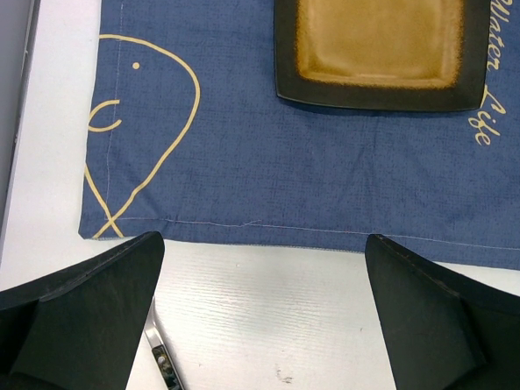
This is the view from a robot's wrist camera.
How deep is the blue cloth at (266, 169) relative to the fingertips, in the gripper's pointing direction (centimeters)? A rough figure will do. 15
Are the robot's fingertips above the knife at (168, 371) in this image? Yes.
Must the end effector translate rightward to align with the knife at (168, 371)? No.
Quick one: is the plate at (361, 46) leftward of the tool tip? No.
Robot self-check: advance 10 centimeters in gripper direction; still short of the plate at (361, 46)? Yes.
